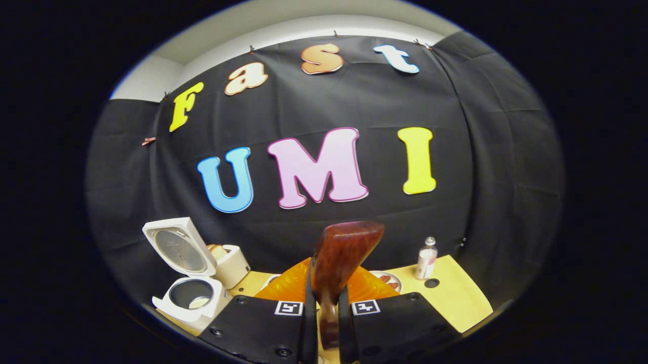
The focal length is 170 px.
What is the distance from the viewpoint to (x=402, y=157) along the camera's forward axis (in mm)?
601

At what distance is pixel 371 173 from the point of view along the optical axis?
23.93 inches

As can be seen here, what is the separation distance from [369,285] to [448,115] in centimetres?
92.3

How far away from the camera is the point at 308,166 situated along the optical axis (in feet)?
2.00

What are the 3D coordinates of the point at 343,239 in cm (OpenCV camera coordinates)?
(0.8, 2.7, 6.8)

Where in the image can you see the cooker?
[190,298]

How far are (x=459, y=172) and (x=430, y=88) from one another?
526mm

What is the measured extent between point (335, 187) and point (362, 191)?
0.355 feet

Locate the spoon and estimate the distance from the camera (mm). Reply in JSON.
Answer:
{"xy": [347, 247], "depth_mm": 68}

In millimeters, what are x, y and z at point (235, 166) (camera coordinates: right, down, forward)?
(-385, -98, 614)

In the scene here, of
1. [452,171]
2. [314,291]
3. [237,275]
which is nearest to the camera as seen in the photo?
[314,291]

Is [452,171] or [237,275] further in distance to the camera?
[452,171]

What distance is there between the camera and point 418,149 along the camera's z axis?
23.35 inches

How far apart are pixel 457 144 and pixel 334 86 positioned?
0.67 meters

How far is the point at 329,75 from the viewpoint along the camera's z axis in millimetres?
566

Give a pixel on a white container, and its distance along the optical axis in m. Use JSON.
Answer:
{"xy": [230, 265], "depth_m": 0.504}

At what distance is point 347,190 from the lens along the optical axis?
0.62m

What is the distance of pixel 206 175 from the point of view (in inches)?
24.52

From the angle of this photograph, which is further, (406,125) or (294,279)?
(406,125)

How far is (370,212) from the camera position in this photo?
62.4 cm
